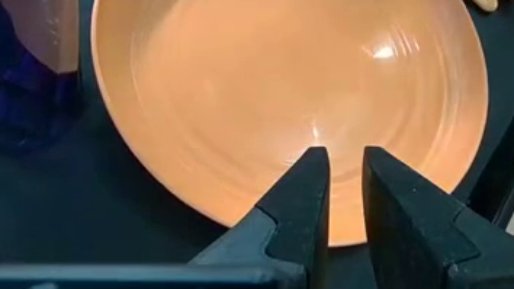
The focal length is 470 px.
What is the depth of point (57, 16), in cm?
16.8
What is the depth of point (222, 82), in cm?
29.3
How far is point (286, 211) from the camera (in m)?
0.073
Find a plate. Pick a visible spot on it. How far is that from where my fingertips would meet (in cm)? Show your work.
Where the fingertips would meet: pixel (350, 170), depth ~ 11.0 cm
Plate: pixel (273, 41), depth ~ 31.6 cm
Ahead = object depth - fingertip depth = 31.6 - 11.0 = 20.6 cm
Right of the fingertips ~ -3.2 cm
Down from the fingertips ~ -5.1 cm
Distance = sqrt(ahead**2 + right**2 + down**2) = sqrt(20.6**2 + (-3.2)**2 + (-5.1)**2) = 21.5 cm
